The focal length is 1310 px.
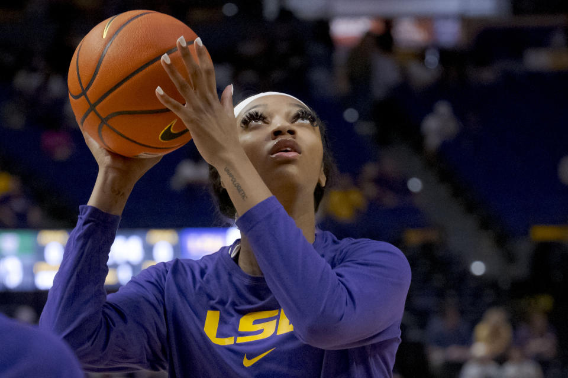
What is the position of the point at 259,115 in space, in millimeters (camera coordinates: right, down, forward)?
(-73, -218, 3873)

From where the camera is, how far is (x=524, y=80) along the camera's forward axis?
877 inches

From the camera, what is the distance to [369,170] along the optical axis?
715 inches

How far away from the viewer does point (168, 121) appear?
3.60 metres

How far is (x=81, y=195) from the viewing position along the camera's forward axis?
17187 mm

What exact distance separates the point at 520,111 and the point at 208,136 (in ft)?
62.7

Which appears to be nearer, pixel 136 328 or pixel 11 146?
pixel 136 328

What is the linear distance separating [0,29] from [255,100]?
18426mm

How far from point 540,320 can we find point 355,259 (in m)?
11.4

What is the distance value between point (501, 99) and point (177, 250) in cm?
863

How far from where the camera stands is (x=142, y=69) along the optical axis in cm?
348

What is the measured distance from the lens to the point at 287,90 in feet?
64.0

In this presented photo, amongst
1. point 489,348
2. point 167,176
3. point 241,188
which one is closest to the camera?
point 241,188

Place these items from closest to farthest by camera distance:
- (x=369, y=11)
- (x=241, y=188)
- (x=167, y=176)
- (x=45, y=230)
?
(x=241, y=188)
(x=45, y=230)
(x=167, y=176)
(x=369, y=11)

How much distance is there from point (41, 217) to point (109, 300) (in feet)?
42.6

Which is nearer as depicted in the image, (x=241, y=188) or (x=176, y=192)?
(x=241, y=188)

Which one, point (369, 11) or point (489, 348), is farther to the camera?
point (369, 11)

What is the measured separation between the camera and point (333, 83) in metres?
20.2

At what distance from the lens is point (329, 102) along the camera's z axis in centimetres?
1986

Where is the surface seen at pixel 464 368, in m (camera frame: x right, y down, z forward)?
(1.72, 1.72, 12.49)

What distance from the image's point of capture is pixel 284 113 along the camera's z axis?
389 cm

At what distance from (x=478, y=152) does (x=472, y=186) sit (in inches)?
27.6

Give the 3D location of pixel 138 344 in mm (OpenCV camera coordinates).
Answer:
(-400, 428, 3594)
